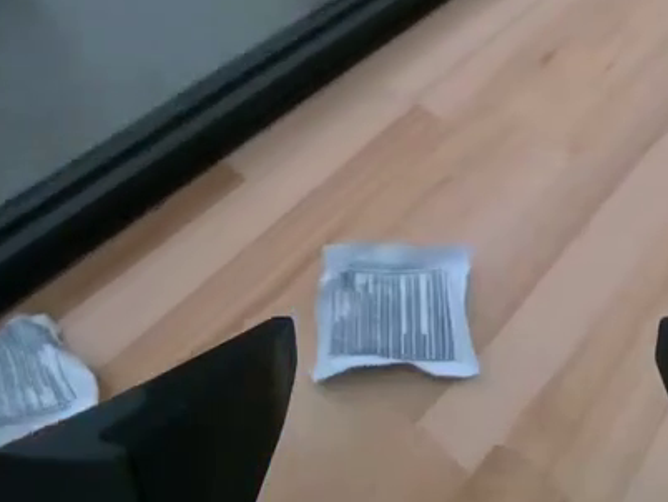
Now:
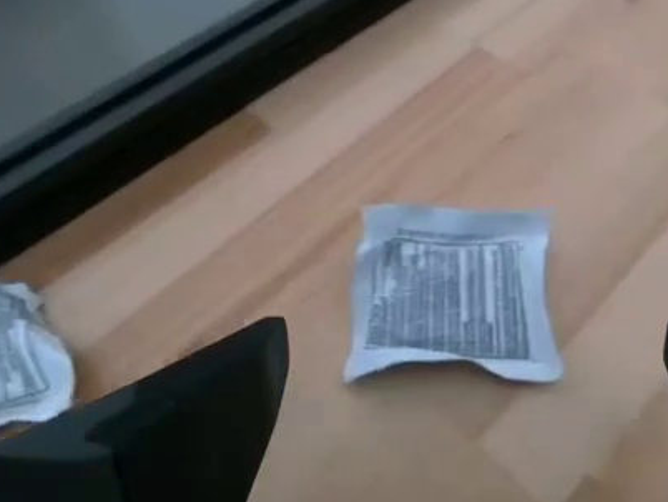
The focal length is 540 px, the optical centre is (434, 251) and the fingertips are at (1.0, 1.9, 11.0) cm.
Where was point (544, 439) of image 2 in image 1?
[465, 420]
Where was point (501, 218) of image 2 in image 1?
[431, 252]
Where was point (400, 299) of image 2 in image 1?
[355, 318]
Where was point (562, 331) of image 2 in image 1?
[480, 337]
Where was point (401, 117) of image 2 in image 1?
[352, 167]
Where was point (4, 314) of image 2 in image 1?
[34, 341]
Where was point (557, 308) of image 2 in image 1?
[476, 320]
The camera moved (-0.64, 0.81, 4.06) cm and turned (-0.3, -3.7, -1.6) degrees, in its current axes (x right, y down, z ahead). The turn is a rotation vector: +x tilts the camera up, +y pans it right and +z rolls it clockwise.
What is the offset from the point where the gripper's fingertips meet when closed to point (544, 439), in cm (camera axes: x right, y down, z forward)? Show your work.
In image 1: (465, 420)
Lens distortion: small
Without the rotation = (465, 420) rotated by (0.3, 3.7, 1.6) degrees = (495, 419)
Disparity in x = 495 - 544 = -49 px
Pixels from centre = 495 - 434 = 61 px
Depth = (focal length * move right - pixels from centre * move ahead) / disparity = (540 * (-0.64) - 61 * 4.06) / (-49) = (-345.6 - 247.66) / (-49) = -593.26 / (-49) = 12.1 cm
Right of the camera = (x - centre x) * depth / focal length = (544 - 434) * 12.1 / 540 = 2.5 cm
Down from the camera = (y - centre y) * depth / focal length = (439 - 251) * 12.1 / 540 = 4.2 cm
Offset = (right, down, depth) - fingertips = (2.5, 4.2, 12.1) - (1.0, 1.9, 11.0) = (1.5, 2.3, 1.1) cm
Between the fingers? no
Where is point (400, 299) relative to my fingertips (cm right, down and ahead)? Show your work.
In image 1: (355, 318)
Lens distortion: small
Without the rotation = (355, 318) rotated by (0.3, 3.7, 1.6) degrees = (389, 313)
Disparity in y = 313 - 299 = 14 px
Pixels from centre = 313 - 251 = 62 px
Depth = (focal length * move down - pixels from centre * move ahead) / disparity = (540 * 0.81 - 62 * 4.06) / 14 = (437.4 - 251.72) / 14 = 185.68 / 14 = 13.3 cm
Right of the camera = (x - centre x) * depth / focal length = (400 - 434) * 13.3 / 540 = -0.8 cm
Down from the camera = (y - centre y) * depth / focal length = (299 - 251) * 13.3 / 540 = 1.2 cm
Offset = (right, down, depth) - fingertips = (-0.8, 1.2, 13.3) - (1.0, 1.9, 11.0) = (-1.8, -0.7, 2.3) cm
Between the fingers? no
